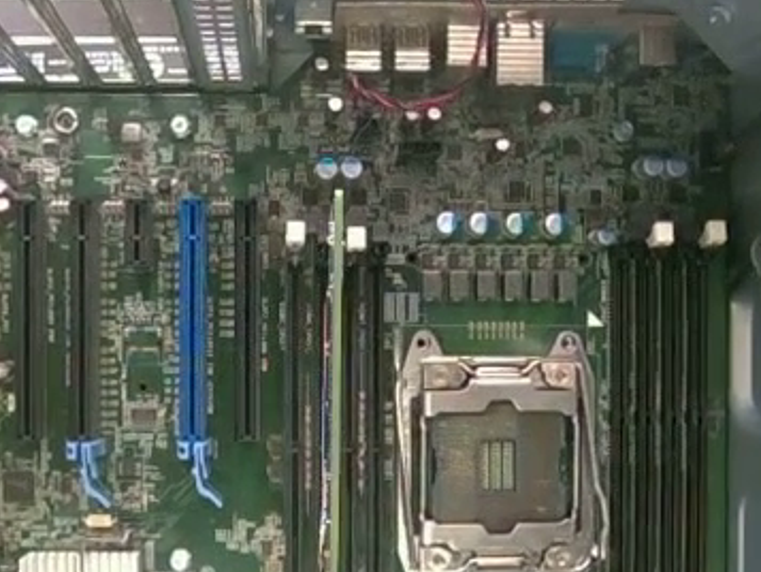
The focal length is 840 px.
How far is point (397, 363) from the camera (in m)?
0.322
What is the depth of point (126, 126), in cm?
32.1
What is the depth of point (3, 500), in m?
0.321
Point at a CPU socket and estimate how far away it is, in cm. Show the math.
Pixel: (495, 430)
Endpoints: (397, 465), (595, 462)
Apparent size = √((595 - 397)² + (465 - 462)²) = 198 px
True size ≈ 7.7 cm
Depth = focal length · true size / apparent size = 840 · 7.7 / 198 = 32.7 cm
